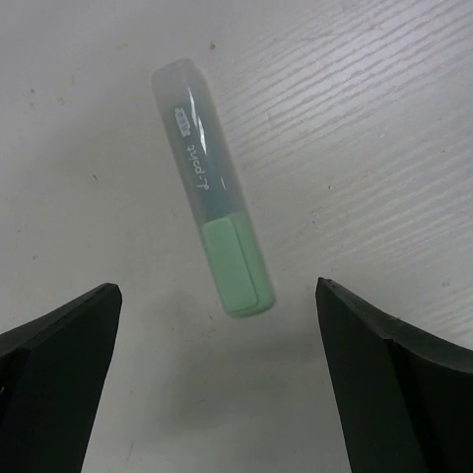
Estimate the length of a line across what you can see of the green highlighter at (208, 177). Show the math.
Actual size ~ 12.3 cm
Edges: (171, 62), (253, 314)
Size in the image = sqrt((253 - 171)**2 + (314 - 62)**2) = 265 px
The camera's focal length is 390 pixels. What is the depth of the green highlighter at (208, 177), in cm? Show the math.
Distance = focal length * actual size / size in the image = 390 * 12.3 / 265 = 18.1 cm
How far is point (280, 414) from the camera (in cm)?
18.8
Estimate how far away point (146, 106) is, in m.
0.189
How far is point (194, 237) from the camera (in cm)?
19.0
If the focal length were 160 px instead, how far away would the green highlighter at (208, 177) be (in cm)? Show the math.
Distance = focal length * actual size / size in the image = 160 * 12.3 / 265 = 7.4 cm
